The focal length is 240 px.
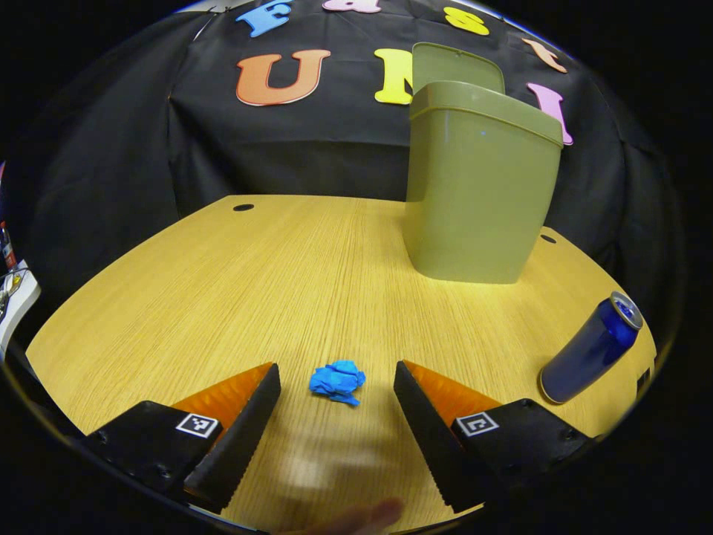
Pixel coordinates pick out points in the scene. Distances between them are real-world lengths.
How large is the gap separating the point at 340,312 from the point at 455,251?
0.516 feet

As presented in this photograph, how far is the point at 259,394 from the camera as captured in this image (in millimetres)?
99

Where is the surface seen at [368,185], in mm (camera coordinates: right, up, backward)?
(37, 276, -665)

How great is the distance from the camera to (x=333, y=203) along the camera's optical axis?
561 millimetres

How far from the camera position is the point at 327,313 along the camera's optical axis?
0.219 m

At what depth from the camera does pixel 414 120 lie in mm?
270

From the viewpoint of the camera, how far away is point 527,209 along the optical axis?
0.224 metres

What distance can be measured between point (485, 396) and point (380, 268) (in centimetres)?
22.3

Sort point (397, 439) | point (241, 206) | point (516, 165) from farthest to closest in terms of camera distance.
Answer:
point (241, 206)
point (516, 165)
point (397, 439)

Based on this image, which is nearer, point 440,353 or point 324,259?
point 440,353

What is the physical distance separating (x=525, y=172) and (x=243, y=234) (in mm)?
429

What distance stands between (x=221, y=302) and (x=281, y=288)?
0.226ft

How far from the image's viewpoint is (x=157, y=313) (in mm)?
186

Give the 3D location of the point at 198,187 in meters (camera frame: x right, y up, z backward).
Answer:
(-0.523, 0.312, -0.627)

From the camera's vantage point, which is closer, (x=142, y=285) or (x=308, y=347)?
(x=308, y=347)

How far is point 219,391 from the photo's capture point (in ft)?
0.306

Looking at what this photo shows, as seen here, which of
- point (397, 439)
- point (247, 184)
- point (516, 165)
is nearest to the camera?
point (397, 439)

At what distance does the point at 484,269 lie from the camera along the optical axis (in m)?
0.274

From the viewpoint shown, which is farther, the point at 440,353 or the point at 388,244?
the point at 388,244

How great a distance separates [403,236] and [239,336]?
0.299 meters

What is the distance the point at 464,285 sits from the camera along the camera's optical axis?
0.277m

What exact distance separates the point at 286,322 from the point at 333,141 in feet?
1.981

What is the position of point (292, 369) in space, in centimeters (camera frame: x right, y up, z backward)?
(-4.7, -8.8, -16.0)
